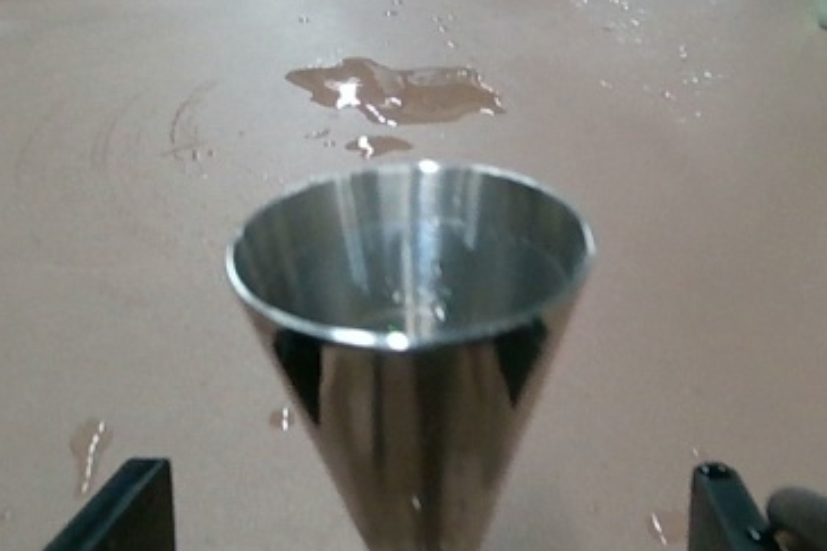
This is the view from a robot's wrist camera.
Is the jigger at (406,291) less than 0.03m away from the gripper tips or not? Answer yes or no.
No.
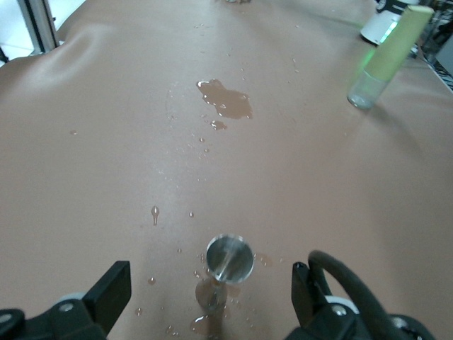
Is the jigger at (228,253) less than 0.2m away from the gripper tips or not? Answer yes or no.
Yes.
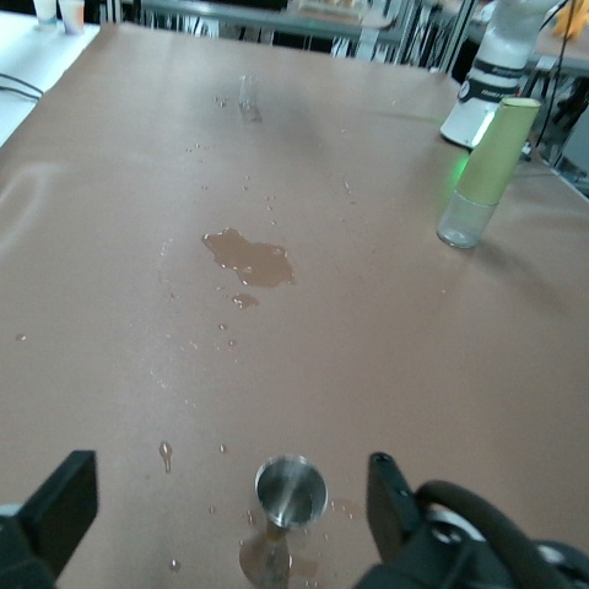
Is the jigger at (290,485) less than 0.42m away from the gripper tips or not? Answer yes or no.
Yes.
